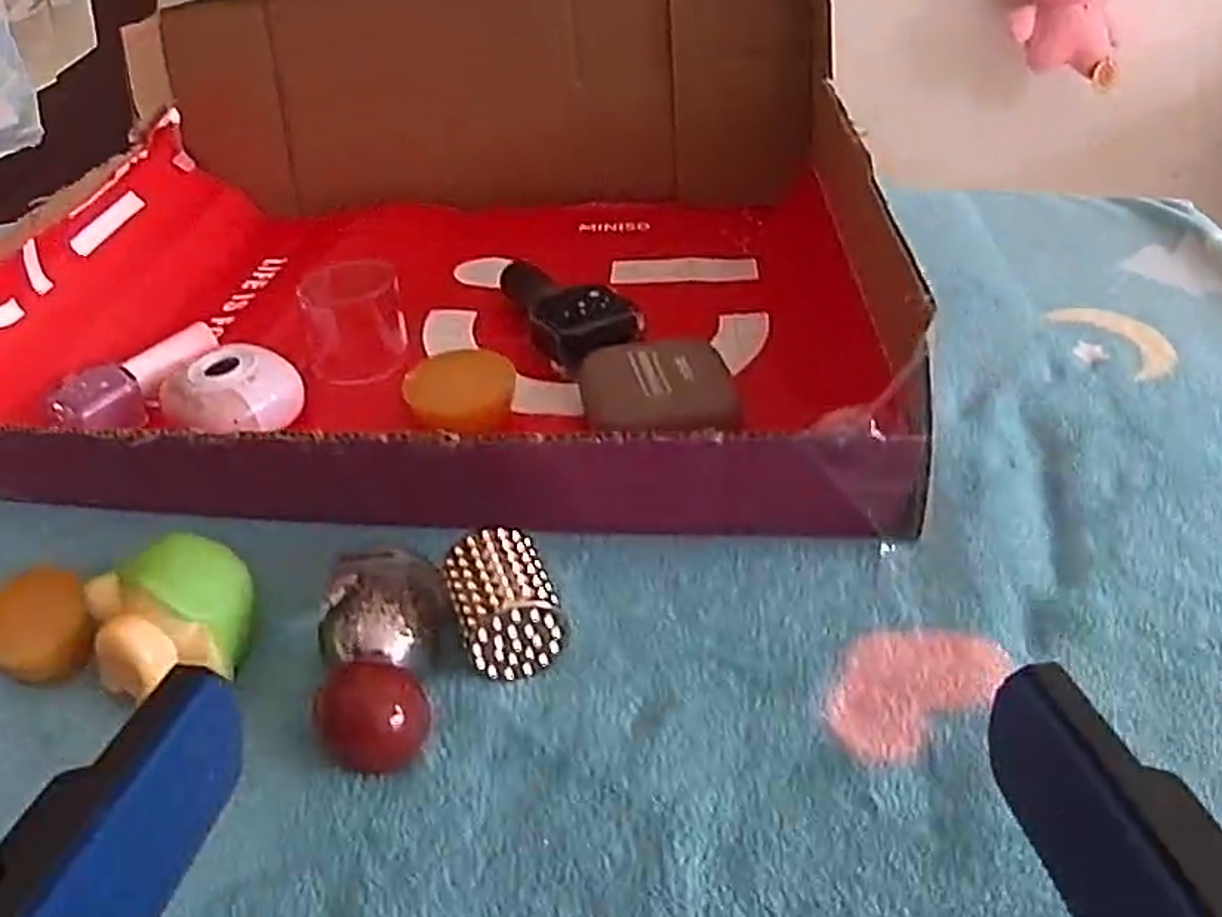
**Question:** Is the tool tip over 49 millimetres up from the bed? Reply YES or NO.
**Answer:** YES.

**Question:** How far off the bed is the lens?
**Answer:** About 167 millimetres.

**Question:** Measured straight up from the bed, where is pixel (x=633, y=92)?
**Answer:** About 68 millimetres.

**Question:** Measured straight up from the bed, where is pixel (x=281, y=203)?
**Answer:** About 18 millimetres.

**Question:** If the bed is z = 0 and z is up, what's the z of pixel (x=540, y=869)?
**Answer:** About 0 millimetres.

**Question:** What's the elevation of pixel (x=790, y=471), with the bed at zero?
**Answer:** About 30 millimetres.

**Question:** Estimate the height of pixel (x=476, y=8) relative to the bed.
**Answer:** About 116 millimetres.

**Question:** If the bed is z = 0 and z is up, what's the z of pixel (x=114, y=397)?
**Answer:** About 21 millimetres.

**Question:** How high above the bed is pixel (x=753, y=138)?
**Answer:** About 44 millimetres.

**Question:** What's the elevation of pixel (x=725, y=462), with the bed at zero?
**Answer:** About 33 millimetres.

